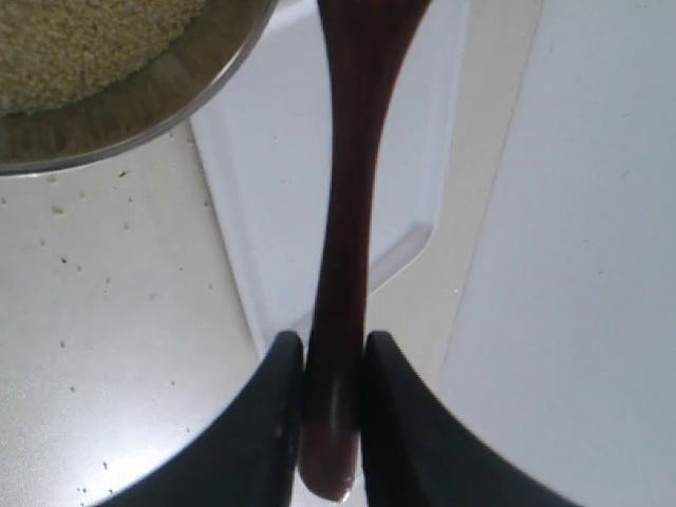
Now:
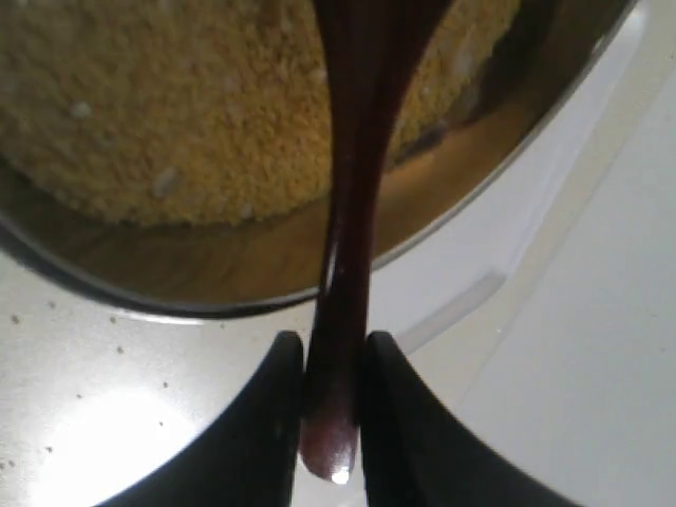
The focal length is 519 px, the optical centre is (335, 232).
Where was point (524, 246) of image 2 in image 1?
[440, 193]
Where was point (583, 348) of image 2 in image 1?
[535, 291]
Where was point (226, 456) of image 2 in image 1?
on the gripper
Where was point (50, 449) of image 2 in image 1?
out of view
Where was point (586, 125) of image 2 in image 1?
[453, 58]
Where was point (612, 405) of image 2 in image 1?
[572, 342]
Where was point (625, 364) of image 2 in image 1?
[574, 298]
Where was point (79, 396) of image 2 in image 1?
out of view
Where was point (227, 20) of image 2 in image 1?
out of view
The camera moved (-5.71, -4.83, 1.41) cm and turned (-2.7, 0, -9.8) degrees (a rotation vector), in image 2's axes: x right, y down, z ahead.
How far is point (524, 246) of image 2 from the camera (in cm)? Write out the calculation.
In image 1: (440, 193)
Lens distortion: small
With the camera's turn undone = (440, 193) rotated by (2.7, 0, 9.8) degrees = (448, 187)
Disparity in x = 448 - 524 = -76 px
Pixels from centre = 448 - 335 = 113 px
Depth = (focal length * move right - pixels from centre * move ahead) / disparity = (519 * (-5.71) - 113 * 1.41) / (-76) = (-2963.49 - 159.33) / (-76) = -3122.82 / (-76) = 41.1 cm
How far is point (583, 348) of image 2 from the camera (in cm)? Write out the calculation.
In image 1: (535, 291)
Lens distortion: small
With the camera's turn undone = (535, 291) rotated by (2.7, 0, 9.8) degrees = (523, 299)
Disparity in x = 523 - 583 = -60 px
Pixels from centre = 523 - 335 = 188 px
Depth = (focal length * move right - pixels from centre * move ahead) / disparity = (519 * (-5.71) - 188 * 1.41) / (-60) = (-2963.49 - 265.08) / (-60) = -3228.57 / (-60) = 53.8 cm
